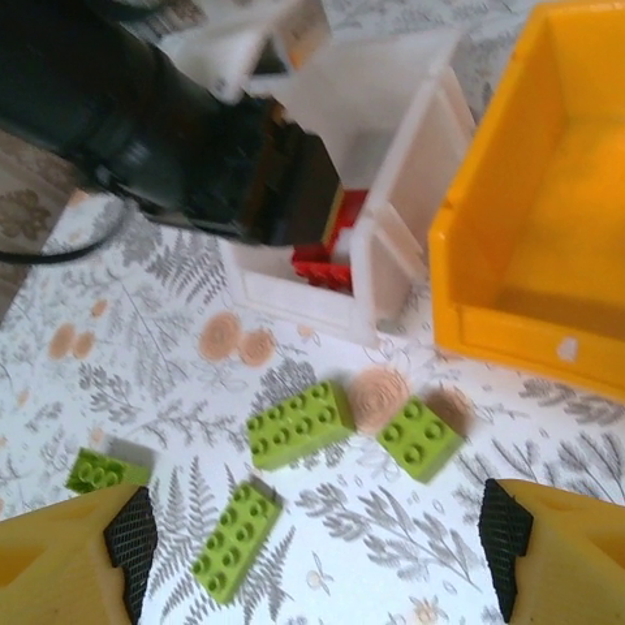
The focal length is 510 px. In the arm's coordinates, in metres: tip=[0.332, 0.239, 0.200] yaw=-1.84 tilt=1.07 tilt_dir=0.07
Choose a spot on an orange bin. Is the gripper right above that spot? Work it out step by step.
Orange bin: at (594, 171)
Where the gripper would land: (525, 567)
Gap right in the picture ≈ 0.084 m
Gap up in the picture ≈ 0.197 m
Picture right, in the arm's axes = (cos(yaw), sin(yaw)) = (cos(-1.84), sin(-1.84)) = (-0.266, -0.964)
Picture up, in the arm's axes = (-sin(yaw), cos(yaw)) = (0.964, -0.266)
Move = gap right * picture right + gap up * picture up = 0.084 * (-0.266, -0.964) + 0.197 * (0.964, -0.266) = (0.168, -0.133) m
Target = tip + move = (0.332, 0.239) + (0.168, -0.133) = (0.500, 0.106) m
Length of the move = sqrt(0.168^2 + (-0.133)^2) = 0.214 m
Lined up (within 0.02 m)? 0.214 >= 0.02, so no
